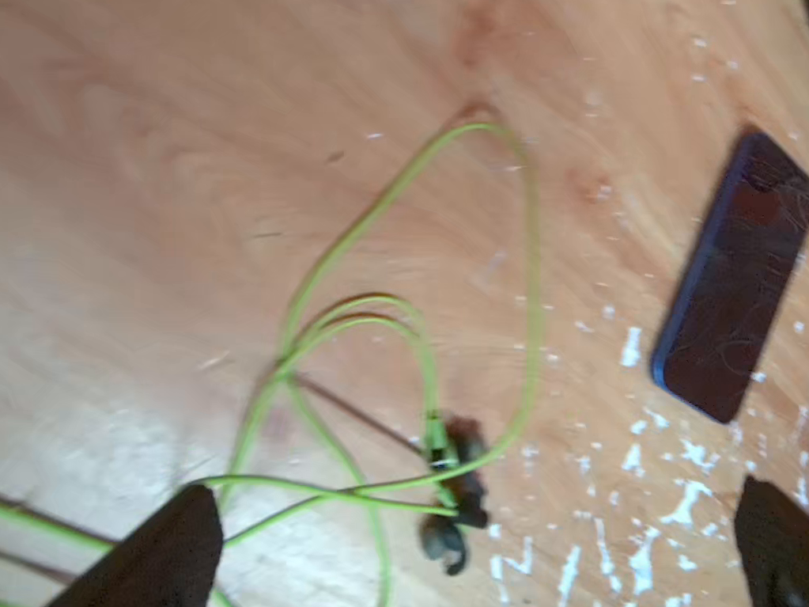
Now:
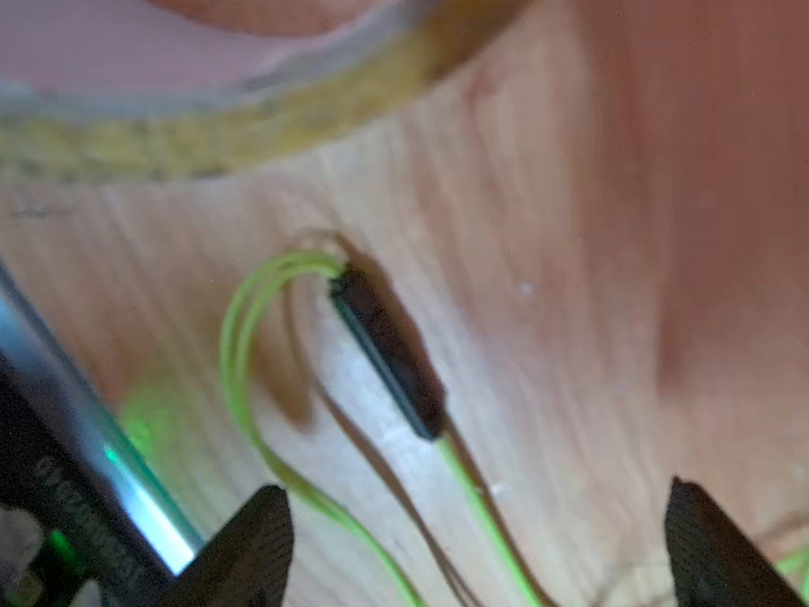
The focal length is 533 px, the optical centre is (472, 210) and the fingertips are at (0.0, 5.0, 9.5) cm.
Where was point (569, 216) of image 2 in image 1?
out of view
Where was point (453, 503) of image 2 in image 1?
[2, 526]
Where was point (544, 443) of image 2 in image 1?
[37, 446]
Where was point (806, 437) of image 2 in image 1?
[217, 333]
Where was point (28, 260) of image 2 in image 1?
out of view
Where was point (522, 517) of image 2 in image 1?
[63, 503]
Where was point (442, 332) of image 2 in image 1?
out of view
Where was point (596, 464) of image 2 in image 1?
[89, 435]
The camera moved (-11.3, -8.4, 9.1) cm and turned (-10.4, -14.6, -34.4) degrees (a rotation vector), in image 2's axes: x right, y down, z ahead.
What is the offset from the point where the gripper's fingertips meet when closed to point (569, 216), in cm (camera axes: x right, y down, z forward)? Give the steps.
Same point in image 1: out of view, so can't triangulate
Estimated depth ~ 9.5 cm
Right of the camera = (x - centre x) * depth / focal length = (569 - 472) * 9.5 / 533 = 1.7 cm
Down from the camera = (y - centre y) * depth / focal length = (216 - 210) * 9.5 / 533 = 0.1 cm
From the fingertips = (right, down, depth) - fingertips = (1.7, 0.1, 9.5) - (0.0, 5.0, 9.5) = (1.7, -4.9, 0.0) cm
Would closing now pinch that exact spot? no
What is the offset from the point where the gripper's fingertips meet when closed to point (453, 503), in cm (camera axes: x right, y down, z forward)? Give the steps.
Same point in image 1: (2, 526)
Lens distortion: small
Corrected for the turn = (2, 526) rotated by (10.4, 14.6, 34.4) degrees = (163, 158)
Disparity in y = 158 - 503 = -345 px
Pixels from centre = 158 - 210 = -52 px
Depth = (focal length * move down - pixels from centre * move ahead) / disparity = (533 * (-8.4) - (-52) * 9.1) / (-345) = (-4477.2 - (-473.2)) / (-345) = -4004 / (-345) = 11.6 cm
Right of the camera ~ -0.4 cm
Down from the camera ~ 6.0 cm
From the fingertips = (right, down, depth) - fingertips = (-0.4, 6.0, 11.6) - (0.0, 5.0, 9.5) = (-0.4, 1.0, 2.1) cm
Would closing now pinch that exact spot? maybe
